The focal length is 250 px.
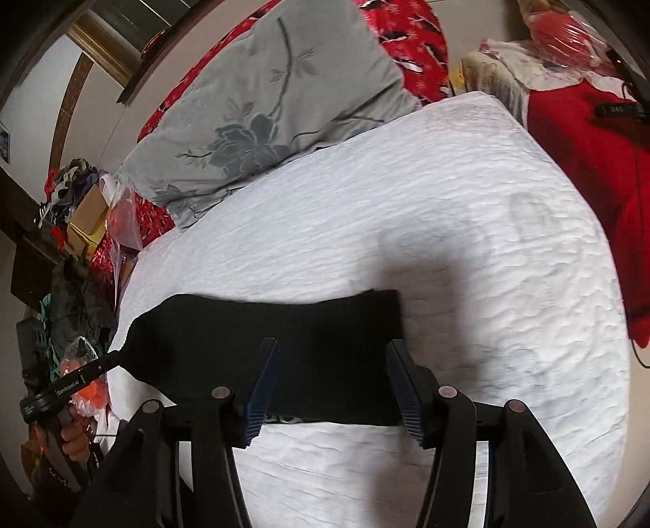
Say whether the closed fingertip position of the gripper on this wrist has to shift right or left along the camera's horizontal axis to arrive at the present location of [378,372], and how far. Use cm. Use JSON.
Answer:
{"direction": "right", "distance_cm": 3.4}

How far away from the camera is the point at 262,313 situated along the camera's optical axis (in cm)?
25.6

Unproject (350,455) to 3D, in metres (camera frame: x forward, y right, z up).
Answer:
(0.157, 0.015, -0.135)

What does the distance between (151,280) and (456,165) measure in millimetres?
687

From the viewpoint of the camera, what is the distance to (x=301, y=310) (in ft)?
0.772

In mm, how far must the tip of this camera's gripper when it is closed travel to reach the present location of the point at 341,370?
67

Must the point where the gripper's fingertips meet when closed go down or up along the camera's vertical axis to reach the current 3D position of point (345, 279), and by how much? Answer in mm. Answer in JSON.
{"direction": "up", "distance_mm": 36}

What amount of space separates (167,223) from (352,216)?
0.736 metres

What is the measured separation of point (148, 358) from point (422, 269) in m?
0.427

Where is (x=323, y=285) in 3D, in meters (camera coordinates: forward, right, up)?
(0.241, -0.007, -0.006)

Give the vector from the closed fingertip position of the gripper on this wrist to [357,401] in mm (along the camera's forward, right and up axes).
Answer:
(41, 19, -54)

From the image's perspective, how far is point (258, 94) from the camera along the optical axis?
0.291 m

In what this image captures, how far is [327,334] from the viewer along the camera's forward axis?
0.208 meters

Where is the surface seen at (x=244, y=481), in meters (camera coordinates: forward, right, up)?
(0.185, -0.090, -0.211)

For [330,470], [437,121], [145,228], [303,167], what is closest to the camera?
[330,470]

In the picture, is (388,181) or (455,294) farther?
(388,181)

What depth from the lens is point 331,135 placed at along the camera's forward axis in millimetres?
369

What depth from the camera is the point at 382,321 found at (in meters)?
0.191

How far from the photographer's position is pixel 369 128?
0.344m

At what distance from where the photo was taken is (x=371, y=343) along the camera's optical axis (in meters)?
0.186

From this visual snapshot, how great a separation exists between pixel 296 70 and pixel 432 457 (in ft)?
1.443

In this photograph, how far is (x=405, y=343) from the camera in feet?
0.580

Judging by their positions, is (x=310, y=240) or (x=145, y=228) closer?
(x=310, y=240)

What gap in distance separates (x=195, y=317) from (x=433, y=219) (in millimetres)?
304

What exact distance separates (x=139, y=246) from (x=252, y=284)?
76.7 cm

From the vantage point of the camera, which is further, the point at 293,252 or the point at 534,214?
the point at 293,252

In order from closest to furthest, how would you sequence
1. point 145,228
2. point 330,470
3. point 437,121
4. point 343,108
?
point 330,470
point 437,121
point 343,108
point 145,228
